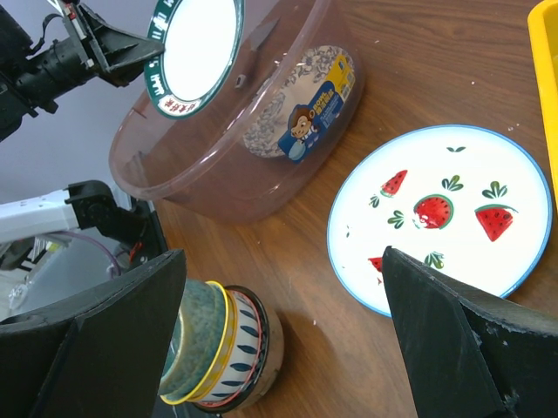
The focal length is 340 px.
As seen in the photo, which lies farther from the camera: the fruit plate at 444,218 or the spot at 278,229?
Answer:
The spot at 278,229.
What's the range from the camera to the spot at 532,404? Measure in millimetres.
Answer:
63 mm.
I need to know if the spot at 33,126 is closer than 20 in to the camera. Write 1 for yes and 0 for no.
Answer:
0
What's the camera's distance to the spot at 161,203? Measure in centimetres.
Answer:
71.0 cm.
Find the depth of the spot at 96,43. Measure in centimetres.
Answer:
45.4 cm.
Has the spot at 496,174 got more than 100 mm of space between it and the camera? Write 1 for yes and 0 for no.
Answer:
1
